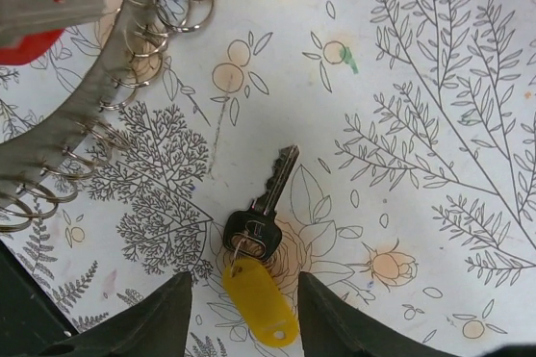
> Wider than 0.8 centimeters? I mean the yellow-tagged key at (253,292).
Yep
